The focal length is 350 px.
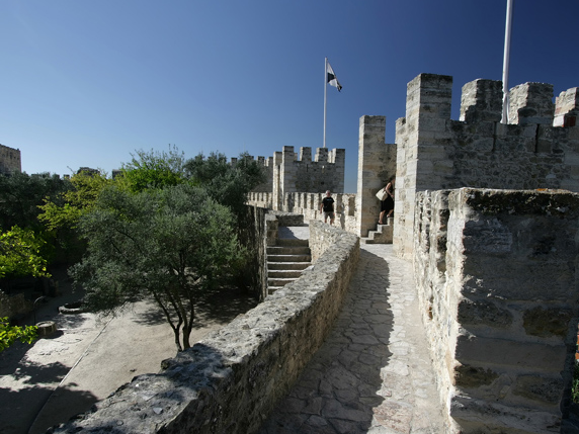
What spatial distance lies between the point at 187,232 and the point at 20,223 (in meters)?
15.8

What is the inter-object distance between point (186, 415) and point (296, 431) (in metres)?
1.13

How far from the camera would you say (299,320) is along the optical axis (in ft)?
10.5

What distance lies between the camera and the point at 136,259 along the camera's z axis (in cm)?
1108

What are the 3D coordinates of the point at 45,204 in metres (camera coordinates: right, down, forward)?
(-14.19, -0.66, 21.78)

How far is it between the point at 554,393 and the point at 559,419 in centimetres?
20

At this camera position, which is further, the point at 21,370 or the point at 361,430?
the point at 21,370

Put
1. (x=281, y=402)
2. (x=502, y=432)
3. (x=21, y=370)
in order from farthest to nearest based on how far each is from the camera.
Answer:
1. (x=21, y=370)
2. (x=281, y=402)
3. (x=502, y=432)

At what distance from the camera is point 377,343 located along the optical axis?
400 centimetres

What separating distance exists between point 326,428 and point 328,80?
17.9 m

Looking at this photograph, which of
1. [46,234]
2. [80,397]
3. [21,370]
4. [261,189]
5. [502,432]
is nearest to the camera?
[502,432]

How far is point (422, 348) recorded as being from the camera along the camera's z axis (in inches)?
149

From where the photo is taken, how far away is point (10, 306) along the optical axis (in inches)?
556

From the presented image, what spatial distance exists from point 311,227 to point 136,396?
31.0 ft

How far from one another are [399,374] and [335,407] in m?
0.83

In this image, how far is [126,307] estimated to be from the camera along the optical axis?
14384mm

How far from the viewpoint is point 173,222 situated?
1104 cm

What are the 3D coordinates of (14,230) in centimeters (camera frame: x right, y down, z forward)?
(-746, 38, 1020)

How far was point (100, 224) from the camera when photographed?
36.7ft

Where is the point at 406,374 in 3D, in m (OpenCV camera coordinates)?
(1.12, 1.52, 3.26)

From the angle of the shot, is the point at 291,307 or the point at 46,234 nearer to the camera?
the point at 291,307

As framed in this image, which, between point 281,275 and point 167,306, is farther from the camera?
point 167,306

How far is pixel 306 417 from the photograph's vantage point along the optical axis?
2681mm
